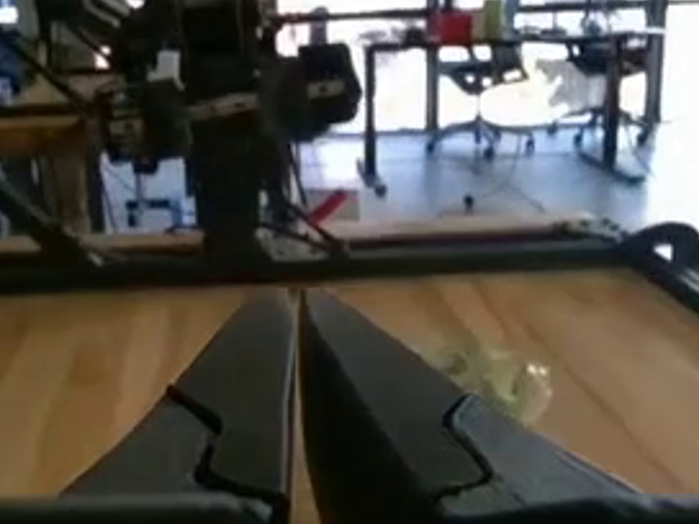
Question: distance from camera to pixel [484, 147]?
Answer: roughly 16.2 feet

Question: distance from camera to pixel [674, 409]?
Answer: roughly 1.8 feet

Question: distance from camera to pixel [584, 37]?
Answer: roughly 15.3 feet

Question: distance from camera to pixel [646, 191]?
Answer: roughly 13.7 feet

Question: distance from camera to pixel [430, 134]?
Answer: roughly 16.0 feet

